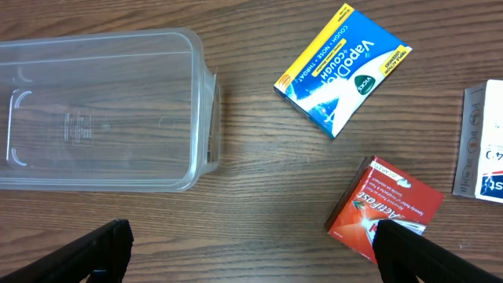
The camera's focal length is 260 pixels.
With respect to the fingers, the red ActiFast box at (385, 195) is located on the right.
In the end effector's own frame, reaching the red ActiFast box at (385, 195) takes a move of 12.4 cm right, 7.1 cm down and 11.9 cm forward.
